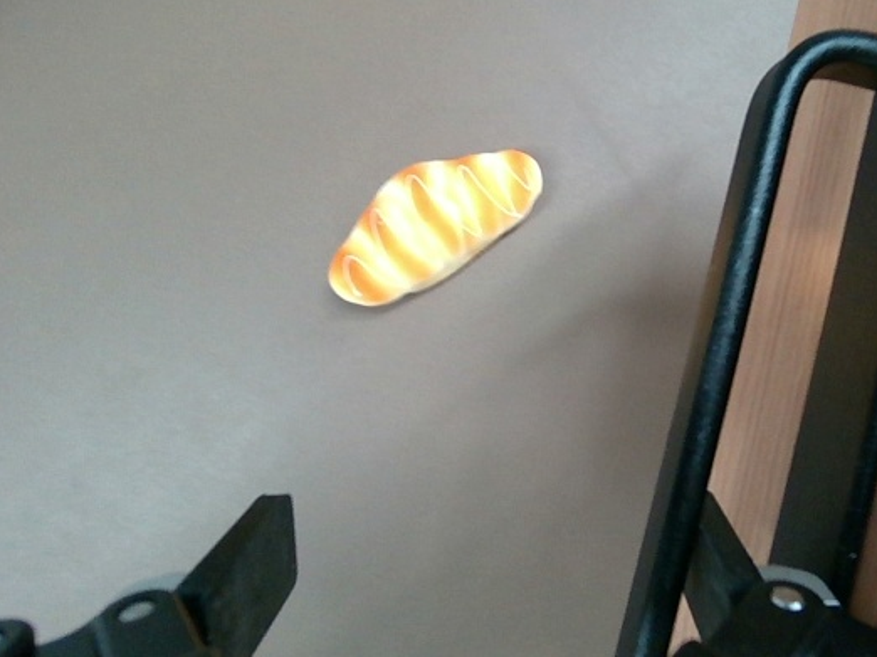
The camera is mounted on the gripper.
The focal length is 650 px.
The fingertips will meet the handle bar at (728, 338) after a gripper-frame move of 2 in right, 2 in up and 1 in back.
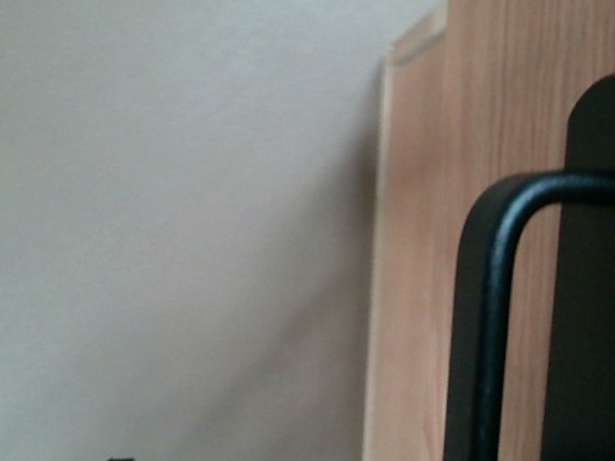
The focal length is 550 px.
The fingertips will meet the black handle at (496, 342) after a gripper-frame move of 2 in right, 2 in up and 2 in back.
